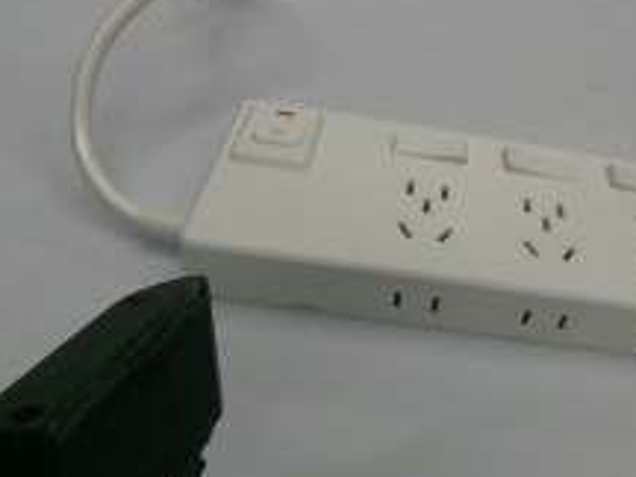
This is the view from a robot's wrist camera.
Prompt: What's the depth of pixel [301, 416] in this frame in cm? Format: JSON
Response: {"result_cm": 19.1}

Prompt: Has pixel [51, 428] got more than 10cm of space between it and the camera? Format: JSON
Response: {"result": false}

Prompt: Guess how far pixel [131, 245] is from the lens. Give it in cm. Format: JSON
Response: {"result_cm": 24.1}

